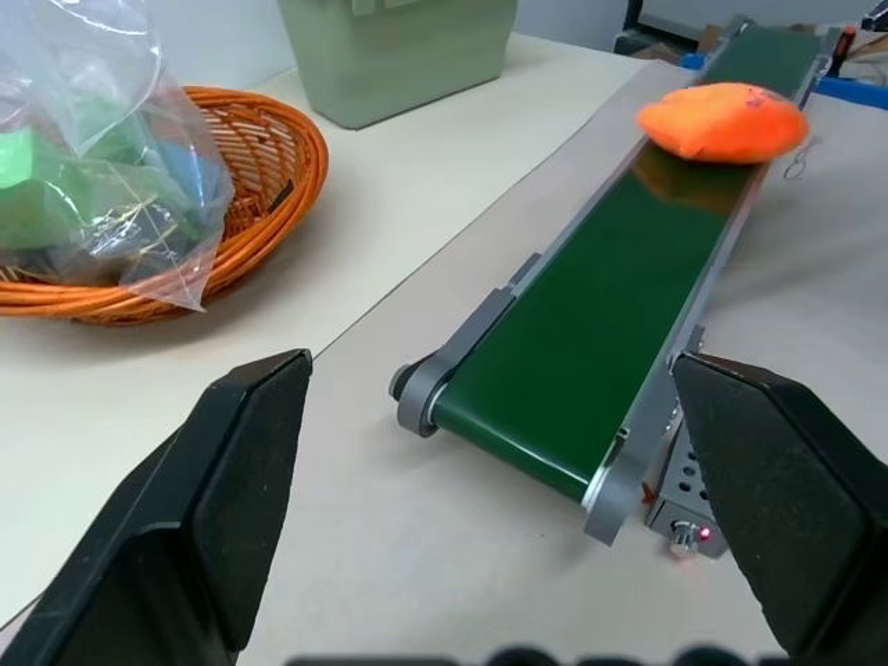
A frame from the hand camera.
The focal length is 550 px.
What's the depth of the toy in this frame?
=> approximately 37.3 cm
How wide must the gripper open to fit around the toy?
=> approximately 5.9 cm
